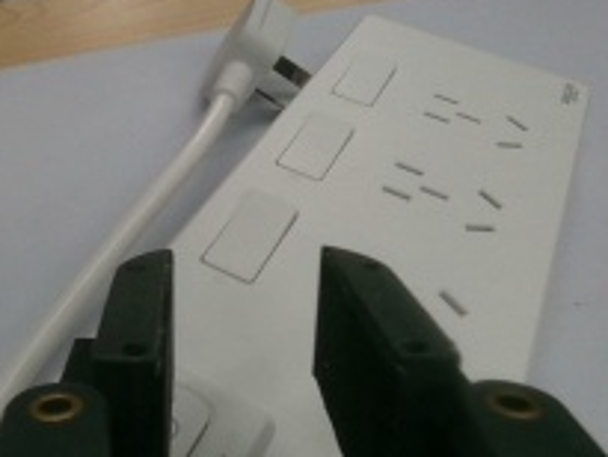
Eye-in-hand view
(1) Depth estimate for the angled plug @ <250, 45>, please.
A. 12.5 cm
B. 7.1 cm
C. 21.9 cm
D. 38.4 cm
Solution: C
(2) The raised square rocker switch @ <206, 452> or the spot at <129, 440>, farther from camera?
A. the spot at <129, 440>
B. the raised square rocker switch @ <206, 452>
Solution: B
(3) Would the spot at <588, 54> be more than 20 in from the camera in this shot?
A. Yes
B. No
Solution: B
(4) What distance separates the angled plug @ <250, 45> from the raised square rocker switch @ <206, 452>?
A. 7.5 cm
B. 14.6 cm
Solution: B
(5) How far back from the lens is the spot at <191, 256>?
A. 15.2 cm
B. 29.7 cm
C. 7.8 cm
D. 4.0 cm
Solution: A
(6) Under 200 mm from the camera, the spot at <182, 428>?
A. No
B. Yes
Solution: B
